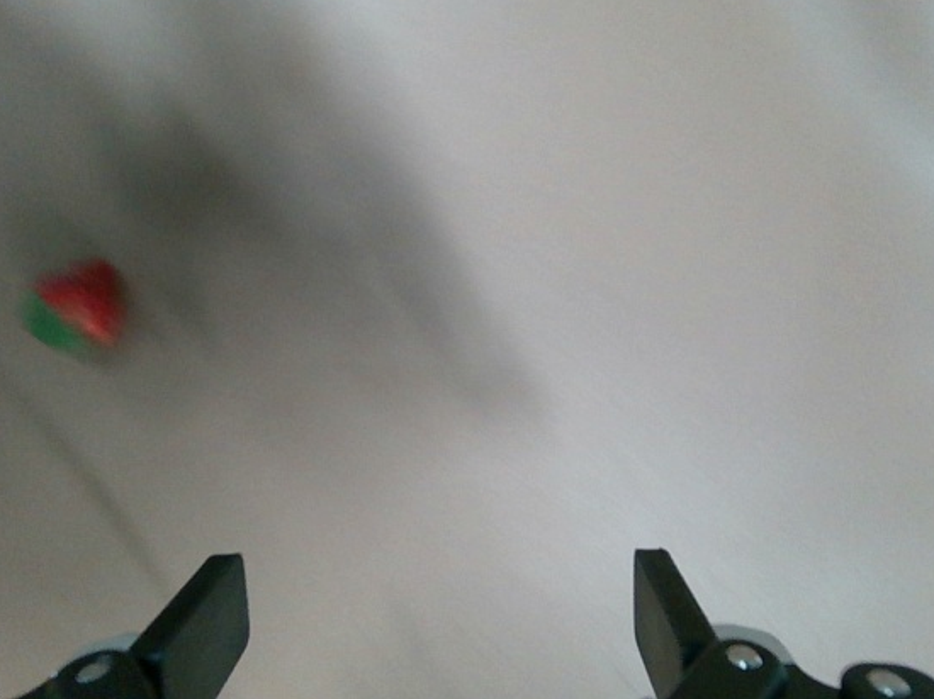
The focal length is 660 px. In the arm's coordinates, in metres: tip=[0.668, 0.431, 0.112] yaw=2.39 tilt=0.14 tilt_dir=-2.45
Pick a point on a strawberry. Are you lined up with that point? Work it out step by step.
Strawberry: pixel (77, 307)
Spot straight below the gripper: (452, 473)
Offset right in the image ≈ -0.149 m
Offset up in the image ≈ 0.070 m
Image right, in the arm's axes = (cos(yaw), sin(yaw)) = (cos(2.39), sin(2.39)) = (-0.731, 0.683)
Image up, in the arm's axes = (-sin(yaw), cos(yaw)) = (-0.683, -0.731)
Move = offset right · image right + offset up · image up = -0.149 · (-0.731, 0.683) + 0.070 · (-0.683, -0.731) = (0.061, -0.153) m
New position = tip + move = (0.668, 0.431) + (0.061, -0.153) = (0.729, 0.278) m
Length of the move = √(0.061² + (-0.153)²) = 0.165 m
Lined up (within 0.02 m)? 0.165 ≥ 0.02, so no
